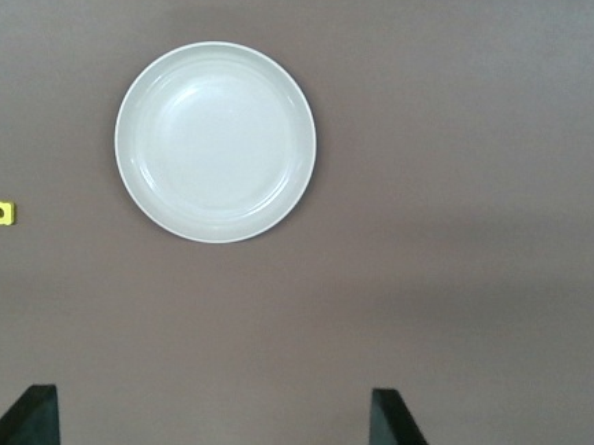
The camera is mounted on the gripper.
Prompt: Starting from the middle of the photo, should the arm slide right or left to touch the yellow letter?
Response: Left.

Prompt: Which vertical edge of the picture, right or left, is furthest from the yellow letter?
Response: Right.

